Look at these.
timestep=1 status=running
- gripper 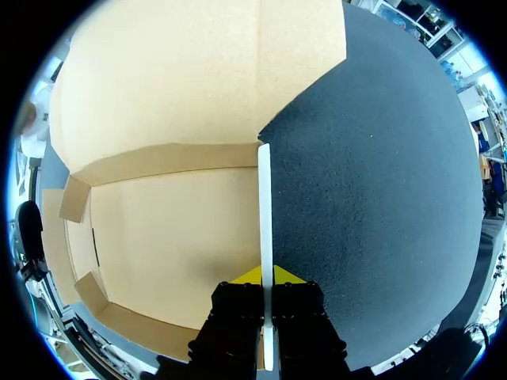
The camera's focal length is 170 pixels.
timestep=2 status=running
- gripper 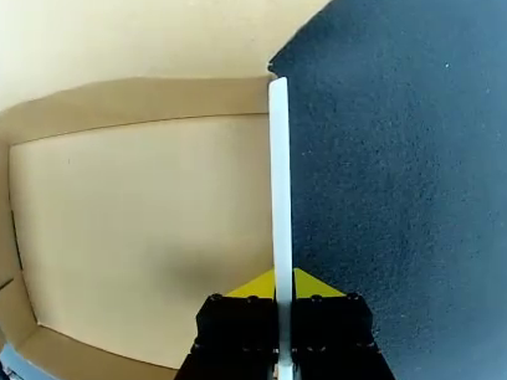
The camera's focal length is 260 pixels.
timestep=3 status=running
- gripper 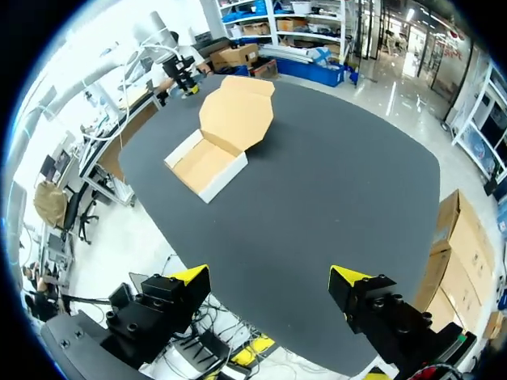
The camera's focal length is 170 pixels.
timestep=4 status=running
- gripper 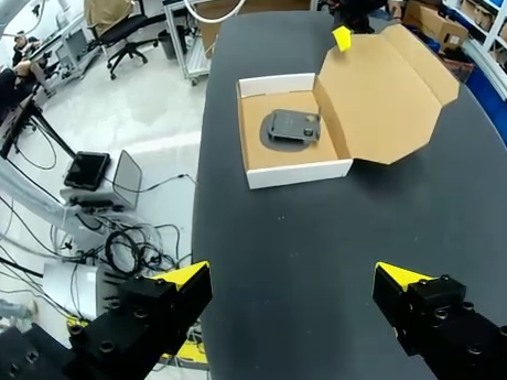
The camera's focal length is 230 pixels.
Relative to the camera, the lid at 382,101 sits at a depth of 26 cm.
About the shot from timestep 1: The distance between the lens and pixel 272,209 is 11 cm.
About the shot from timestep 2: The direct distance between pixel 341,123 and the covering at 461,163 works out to 7 cm.
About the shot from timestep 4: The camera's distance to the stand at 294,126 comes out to 34 cm.
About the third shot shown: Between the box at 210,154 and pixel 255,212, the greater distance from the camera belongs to the box at 210,154.
